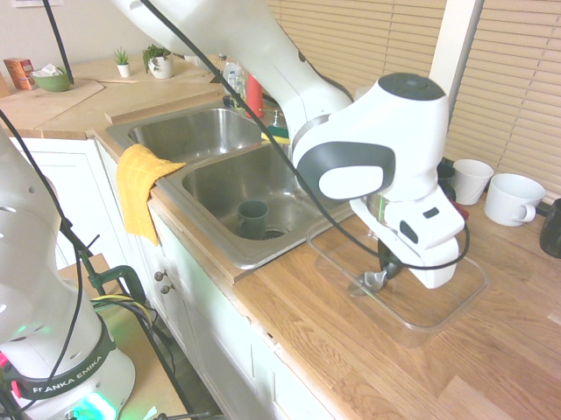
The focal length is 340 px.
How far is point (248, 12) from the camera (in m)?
0.30
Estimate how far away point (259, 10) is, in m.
0.33
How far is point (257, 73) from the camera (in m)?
0.41
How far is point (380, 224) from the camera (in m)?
0.50
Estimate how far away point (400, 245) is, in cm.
47.5
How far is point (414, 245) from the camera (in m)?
0.42
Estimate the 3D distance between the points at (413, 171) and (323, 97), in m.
0.14
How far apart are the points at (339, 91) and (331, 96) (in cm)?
2.9
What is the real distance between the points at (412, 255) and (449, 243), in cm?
5.3
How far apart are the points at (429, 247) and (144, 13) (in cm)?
36.4
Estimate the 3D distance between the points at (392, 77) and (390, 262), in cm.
29.2
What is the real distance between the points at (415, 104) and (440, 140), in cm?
5.6
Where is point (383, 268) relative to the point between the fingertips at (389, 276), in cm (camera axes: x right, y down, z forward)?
-1.5, -1.6, -1.5
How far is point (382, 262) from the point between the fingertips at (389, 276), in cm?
3.7
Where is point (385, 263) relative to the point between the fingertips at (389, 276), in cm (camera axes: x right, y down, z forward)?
-1.6, -2.5, -2.8
